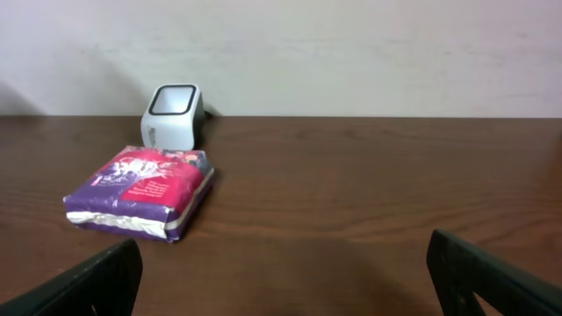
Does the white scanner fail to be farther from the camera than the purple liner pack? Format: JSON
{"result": "no"}

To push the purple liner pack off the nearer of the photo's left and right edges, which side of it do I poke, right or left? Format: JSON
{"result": "right"}

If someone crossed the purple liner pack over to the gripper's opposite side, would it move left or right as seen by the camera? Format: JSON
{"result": "right"}

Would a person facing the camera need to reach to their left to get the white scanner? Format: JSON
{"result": "no"}

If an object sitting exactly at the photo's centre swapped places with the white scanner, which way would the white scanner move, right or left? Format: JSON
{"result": "right"}

